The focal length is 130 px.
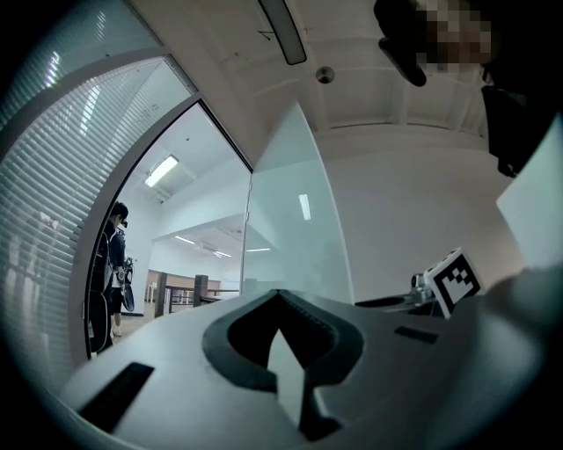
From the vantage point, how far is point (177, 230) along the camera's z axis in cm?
229.2

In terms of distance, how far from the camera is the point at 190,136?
1966 millimetres

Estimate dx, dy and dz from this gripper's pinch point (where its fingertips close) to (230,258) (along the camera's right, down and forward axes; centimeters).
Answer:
(-110.1, 71.9, 266.3)

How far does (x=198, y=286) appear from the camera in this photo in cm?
157.7

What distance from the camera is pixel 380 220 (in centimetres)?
101.2

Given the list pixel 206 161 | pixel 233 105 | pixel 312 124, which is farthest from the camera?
pixel 206 161

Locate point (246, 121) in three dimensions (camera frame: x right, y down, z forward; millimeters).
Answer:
(-409, -1247, 1350)

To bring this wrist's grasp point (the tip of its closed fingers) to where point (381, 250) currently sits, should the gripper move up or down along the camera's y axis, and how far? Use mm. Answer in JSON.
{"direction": "down", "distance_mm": 162}

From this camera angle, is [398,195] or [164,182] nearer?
[398,195]

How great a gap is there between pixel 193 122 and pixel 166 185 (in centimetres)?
190.5

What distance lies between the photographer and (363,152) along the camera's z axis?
1481mm

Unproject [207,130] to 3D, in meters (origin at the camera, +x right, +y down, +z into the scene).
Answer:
(-1.347, -1.725, 1.955)

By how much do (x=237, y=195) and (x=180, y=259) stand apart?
2471mm

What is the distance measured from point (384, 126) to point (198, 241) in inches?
184.95

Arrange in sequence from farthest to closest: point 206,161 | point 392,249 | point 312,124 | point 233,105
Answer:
point 206,161 > point 312,124 > point 233,105 > point 392,249

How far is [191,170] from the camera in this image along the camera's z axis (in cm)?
261.1

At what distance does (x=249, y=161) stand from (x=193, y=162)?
2.072 m

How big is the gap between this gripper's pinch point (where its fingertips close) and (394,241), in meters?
1.247

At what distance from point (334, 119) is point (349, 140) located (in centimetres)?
61.4

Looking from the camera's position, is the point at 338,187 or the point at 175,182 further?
the point at 175,182

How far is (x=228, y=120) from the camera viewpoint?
0.982 metres

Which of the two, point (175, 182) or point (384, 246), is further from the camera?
point (175, 182)

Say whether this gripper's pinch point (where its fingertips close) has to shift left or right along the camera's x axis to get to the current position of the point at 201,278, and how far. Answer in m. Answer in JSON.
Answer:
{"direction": "left", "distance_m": 1.121}

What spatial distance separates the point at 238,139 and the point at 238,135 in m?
0.056

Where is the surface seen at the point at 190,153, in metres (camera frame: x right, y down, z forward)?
(-1.868, -1.471, 2.249)

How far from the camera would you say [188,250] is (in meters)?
2.990

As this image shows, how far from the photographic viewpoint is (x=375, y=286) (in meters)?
0.848
